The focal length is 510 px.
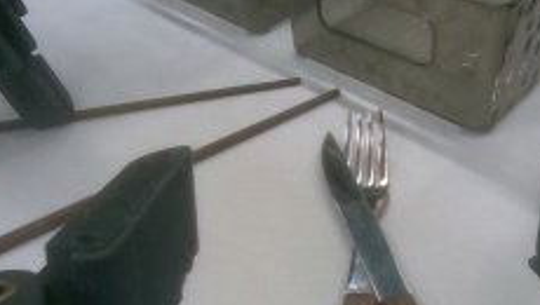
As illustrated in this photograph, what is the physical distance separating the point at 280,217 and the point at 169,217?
16.6cm

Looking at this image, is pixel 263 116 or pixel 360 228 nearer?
pixel 360 228

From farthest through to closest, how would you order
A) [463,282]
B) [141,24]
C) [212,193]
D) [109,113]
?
[141,24]
[109,113]
[212,193]
[463,282]

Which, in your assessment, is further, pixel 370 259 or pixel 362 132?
pixel 362 132

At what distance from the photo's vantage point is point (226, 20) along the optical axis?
1.321 feet

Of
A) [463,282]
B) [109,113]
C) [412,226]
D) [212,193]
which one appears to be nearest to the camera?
[463,282]

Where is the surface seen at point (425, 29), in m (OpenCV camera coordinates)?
(0.080, -0.063, 0.254)

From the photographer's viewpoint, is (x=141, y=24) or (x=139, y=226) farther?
(x=141, y=24)

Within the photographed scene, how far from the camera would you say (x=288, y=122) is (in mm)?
302

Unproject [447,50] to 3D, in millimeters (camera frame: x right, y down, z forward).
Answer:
(90, -52, 250)

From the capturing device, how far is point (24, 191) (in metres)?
0.290

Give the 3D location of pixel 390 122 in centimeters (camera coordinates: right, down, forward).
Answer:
(7.0, -1.7, 28.8)

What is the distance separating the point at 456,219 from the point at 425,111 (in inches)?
3.20

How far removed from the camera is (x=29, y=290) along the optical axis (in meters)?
0.067

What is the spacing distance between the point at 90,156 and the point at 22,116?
0.054 m

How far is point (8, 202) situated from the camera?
286 millimetres

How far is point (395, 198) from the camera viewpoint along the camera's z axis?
246mm

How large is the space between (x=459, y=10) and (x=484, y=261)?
0.115 m

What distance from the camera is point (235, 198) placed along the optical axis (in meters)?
0.263

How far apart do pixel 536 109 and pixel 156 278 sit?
0.265 m

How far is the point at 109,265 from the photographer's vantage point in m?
0.066

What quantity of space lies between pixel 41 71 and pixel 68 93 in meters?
0.049

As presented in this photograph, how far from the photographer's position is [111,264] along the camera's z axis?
6.6 centimetres
